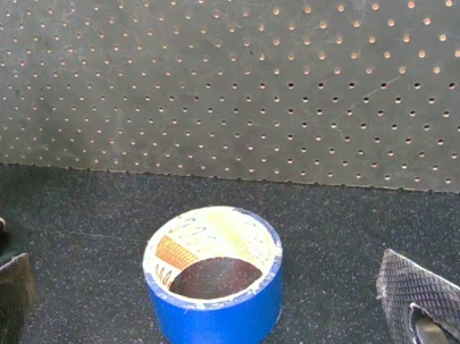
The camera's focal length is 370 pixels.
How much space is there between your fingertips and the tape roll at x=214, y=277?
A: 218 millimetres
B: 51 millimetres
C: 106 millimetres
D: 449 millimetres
A: 218 millimetres

